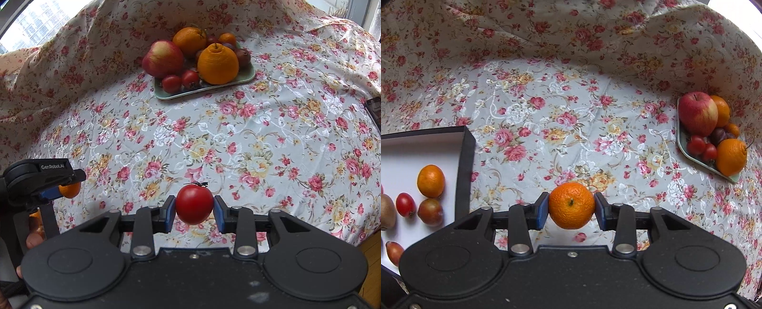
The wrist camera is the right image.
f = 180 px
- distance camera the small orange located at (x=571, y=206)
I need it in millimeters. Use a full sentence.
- The small orange located at (x=571, y=206) is at a depth of 129mm.
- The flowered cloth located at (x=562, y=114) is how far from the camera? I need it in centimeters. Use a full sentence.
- The flowered cloth located at (x=562, y=114) has a depth from the camera of 26cm.
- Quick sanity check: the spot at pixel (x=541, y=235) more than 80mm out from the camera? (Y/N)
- Y
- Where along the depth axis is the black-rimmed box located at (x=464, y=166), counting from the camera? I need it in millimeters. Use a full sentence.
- From where the picture was taken, the black-rimmed box located at (x=464, y=166) is about 184mm away.
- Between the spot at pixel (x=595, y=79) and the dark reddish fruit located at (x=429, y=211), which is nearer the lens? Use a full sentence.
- Looking at the dark reddish fruit located at (x=429, y=211) and the spot at pixel (x=595, y=79), what sits nearer the lens is the dark reddish fruit located at (x=429, y=211).
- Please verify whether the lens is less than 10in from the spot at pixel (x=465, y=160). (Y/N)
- Y
